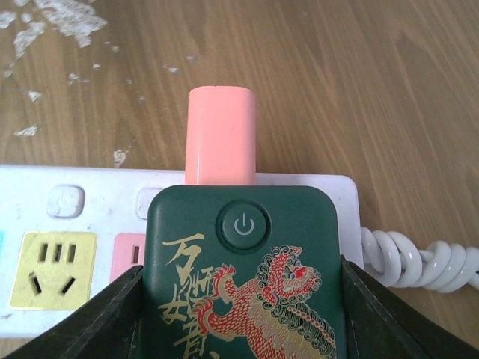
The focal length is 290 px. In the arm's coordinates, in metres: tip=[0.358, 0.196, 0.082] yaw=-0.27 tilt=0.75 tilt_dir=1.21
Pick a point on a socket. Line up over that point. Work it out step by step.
Socket: at (55, 259)
Where the gripper would land: (242, 281)
Gap right in the picture ≈ -0.081 m
Gap up in the picture ≈ 0.008 m
Picture right, in the arm's axes = (cos(yaw), sin(yaw)) = (cos(-0.27), sin(-0.27)) = (0.964, -0.267)
Picture up, in the arm's axes = (-sin(yaw), cos(yaw)) = (0.267, 0.964)
Move = gap right × picture right + gap up × picture up = -0.081 × (0.964, -0.267) + 0.008 × (0.267, 0.964) = (-0.076, 0.029) m
Goal = tip + move = (0.358, 0.196) + (-0.076, 0.029) = (0.282, 0.225) m
Length of the move = √((-0.076)² + 0.029²) = 0.081 m
Lined up before the move (within 0.02 m)? 0.081 ≥ 0.02, so no
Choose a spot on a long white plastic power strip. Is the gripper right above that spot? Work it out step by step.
Long white plastic power strip: at (37, 194)
Where the gripper would land: (242, 281)
Gap right in the picture ≈ -0.094 m
Gap up in the picture ≈ 0.037 m
Picture right, in the arm's axes = (cos(yaw), sin(yaw)) = (cos(-0.27), sin(-0.27)) = (0.964, -0.267)
Picture up, in the arm's axes = (-sin(yaw), cos(yaw)) = (0.267, 0.964)
Move = gap right × picture right + gap up × picture up = -0.094 × (0.964, -0.267) + 0.037 × (0.267, 0.964) = (-0.081, 0.061) m
Goal = tip + move = (0.358, 0.196) + (-0.081, 0.061) = (0.277, 0.257) m
Length of the move = √((-0.081)² + 0.061²) = 0.101 m
Lined up (within 0.02 m)? 0.101 ≥ 0.02, so no
